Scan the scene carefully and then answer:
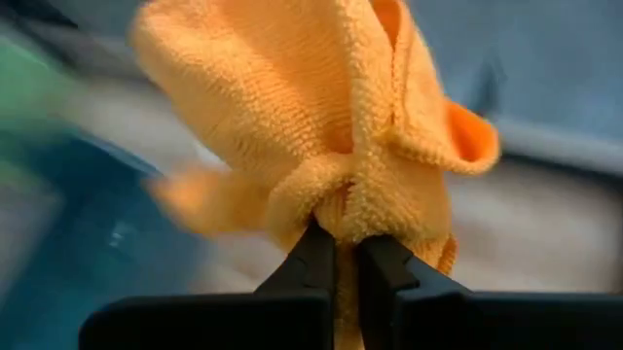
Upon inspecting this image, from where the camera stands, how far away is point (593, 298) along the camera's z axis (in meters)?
0.04

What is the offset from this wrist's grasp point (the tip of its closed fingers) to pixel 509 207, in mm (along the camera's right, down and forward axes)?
(172, 12, 190)

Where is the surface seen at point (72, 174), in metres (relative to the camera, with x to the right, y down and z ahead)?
(-0.257, -0.001, 0.328)

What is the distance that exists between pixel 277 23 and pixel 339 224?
0.07 meters

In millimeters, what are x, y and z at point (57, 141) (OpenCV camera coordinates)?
(-246, -32, 296)

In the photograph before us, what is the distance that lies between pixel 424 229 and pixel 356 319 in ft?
0.10

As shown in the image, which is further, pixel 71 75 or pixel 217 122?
pixel 71 75

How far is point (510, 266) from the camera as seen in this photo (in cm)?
28.4

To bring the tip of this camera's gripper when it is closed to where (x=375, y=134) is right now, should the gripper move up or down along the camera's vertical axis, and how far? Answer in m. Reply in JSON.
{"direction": "up", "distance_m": 0.029}

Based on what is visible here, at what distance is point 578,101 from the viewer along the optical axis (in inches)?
12.43

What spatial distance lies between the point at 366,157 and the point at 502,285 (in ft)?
0.88

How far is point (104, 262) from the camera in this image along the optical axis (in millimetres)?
363

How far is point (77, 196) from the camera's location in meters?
0.35

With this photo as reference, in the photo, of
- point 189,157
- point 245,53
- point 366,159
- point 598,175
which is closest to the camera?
point 366,159

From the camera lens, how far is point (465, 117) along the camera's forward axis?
0.349 feet

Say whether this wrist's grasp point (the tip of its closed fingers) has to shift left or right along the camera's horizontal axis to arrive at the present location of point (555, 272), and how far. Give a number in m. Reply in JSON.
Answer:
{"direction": "right", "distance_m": 0.198}

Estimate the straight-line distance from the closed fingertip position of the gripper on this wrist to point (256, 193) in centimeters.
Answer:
4.1

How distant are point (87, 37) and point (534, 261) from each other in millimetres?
667

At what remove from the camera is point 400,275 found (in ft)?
0.21

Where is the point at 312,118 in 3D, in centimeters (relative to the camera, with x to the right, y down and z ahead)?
(-0.2, -1.8, 9.8)

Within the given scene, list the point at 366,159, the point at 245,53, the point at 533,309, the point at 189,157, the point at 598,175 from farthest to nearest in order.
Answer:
the point at 189,157 → the point at 598,175 → the point at 245,53 → the point at 366,159 → the point at 533,309

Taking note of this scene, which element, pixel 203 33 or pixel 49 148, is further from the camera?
pixel 49 148

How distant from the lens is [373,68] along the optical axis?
0.09 m

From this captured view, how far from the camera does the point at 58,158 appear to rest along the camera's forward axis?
1.017 ft

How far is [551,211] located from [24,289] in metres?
0.53

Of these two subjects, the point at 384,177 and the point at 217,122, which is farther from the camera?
the point at 217,122

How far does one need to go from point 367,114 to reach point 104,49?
545 millimetres
